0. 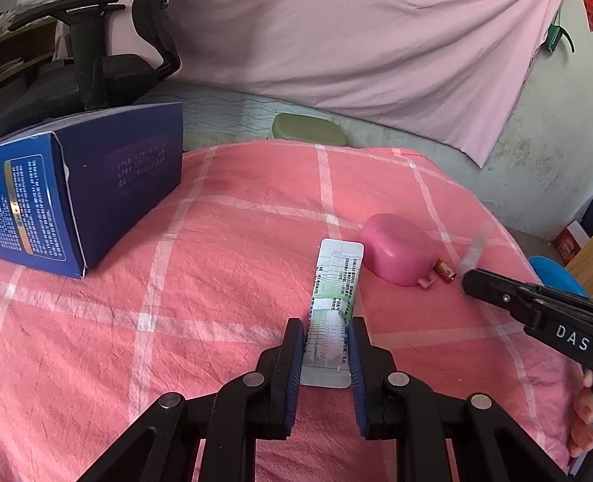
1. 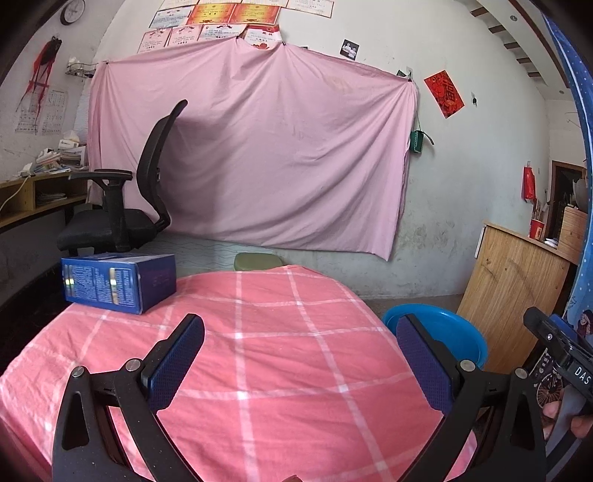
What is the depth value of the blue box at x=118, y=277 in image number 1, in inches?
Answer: 9.5 inches
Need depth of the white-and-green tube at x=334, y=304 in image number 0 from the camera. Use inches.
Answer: 4.7 inches
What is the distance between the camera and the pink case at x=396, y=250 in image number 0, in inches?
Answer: 6.1 inches
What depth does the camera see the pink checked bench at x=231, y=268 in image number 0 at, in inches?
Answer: 5.3 inches
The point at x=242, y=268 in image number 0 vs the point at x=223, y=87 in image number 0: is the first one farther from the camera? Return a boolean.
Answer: false
